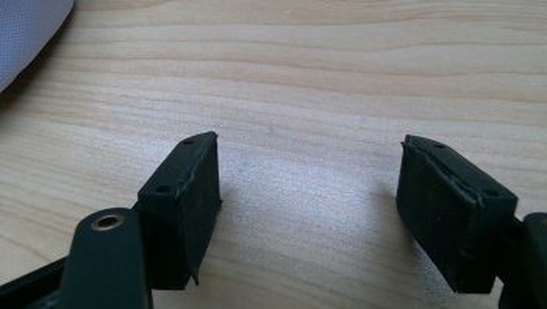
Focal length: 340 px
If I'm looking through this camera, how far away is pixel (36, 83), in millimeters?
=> I'd estimate 130mm.
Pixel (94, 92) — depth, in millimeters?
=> The depth is 128mm.
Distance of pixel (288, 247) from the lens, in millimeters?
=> Approximately 100mm.
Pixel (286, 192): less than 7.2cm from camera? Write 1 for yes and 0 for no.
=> 0
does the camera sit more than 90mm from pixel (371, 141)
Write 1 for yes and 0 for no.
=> 1
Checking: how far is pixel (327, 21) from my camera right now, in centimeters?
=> Roughly 14.5cm.
